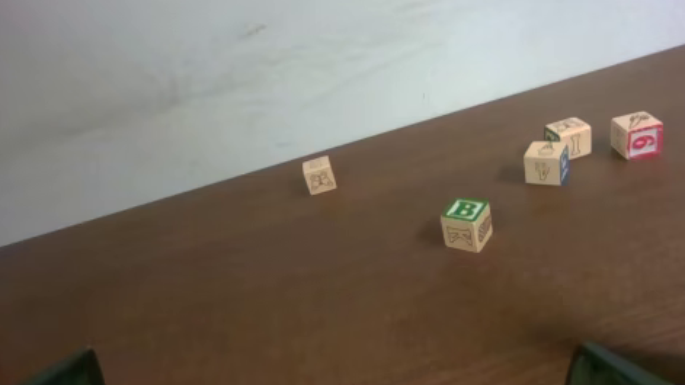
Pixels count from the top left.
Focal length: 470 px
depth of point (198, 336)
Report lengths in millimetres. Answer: 380 mm.
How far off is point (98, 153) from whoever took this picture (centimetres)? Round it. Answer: 60 cm.
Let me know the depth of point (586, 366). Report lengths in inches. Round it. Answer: 3 in.
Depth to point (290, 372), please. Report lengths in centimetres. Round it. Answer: 32 cm.
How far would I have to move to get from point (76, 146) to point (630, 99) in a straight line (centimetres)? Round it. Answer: 67 cm.
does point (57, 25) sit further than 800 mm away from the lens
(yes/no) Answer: No.
